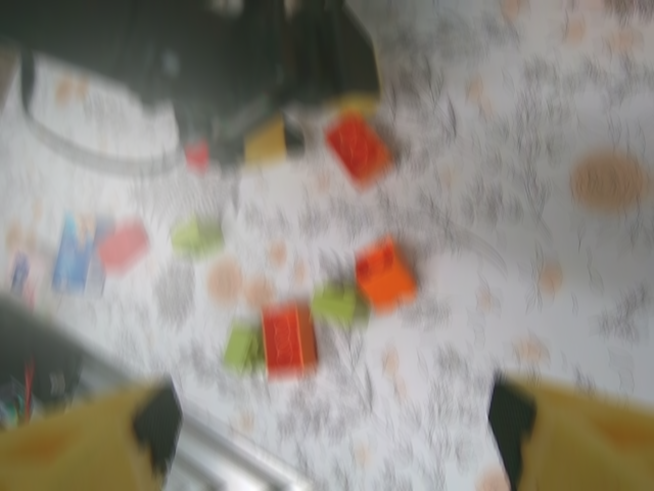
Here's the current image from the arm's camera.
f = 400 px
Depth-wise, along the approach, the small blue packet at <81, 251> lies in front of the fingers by 29 cm.
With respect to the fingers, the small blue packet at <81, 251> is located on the left.
